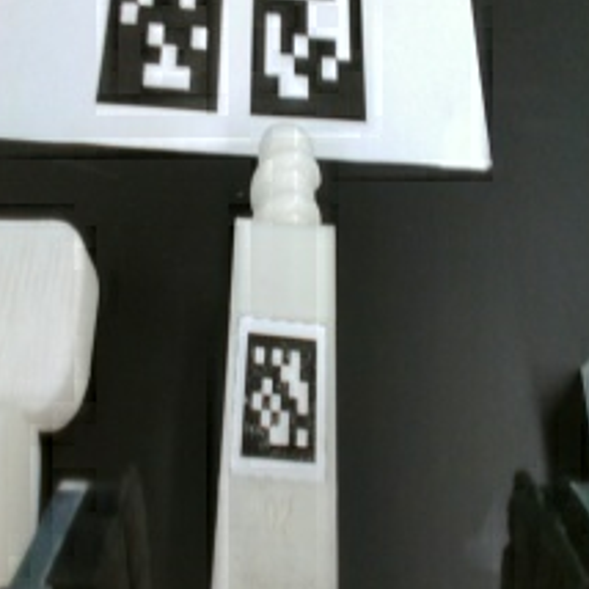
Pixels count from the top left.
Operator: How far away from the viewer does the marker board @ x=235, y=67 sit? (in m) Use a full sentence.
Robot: Looking through the camera, the marker board @ x=235, y=67 is about 0.183 m away.
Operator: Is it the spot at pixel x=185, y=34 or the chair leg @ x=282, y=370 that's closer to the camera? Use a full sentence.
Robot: Measured from the camera, the closer of the spot at pixel x=185, y=34 and the chair leg @ x=282, y=370 is the chair leg @ x=282, y=370.
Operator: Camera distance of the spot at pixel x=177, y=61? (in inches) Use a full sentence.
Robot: The spot at pixel x=177, y=61 appears at a camera distance of 7.1 in.
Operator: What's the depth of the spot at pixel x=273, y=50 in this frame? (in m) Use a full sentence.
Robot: Looking through the camera, the spot at pixel x=273, y=50 is about 0.186 m away.
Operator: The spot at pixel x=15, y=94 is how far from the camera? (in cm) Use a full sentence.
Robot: The spot at pixel x=15, y=94 lies at roughly 17.4 cm from the camera.
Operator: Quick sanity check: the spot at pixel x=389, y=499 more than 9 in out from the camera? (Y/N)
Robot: N.
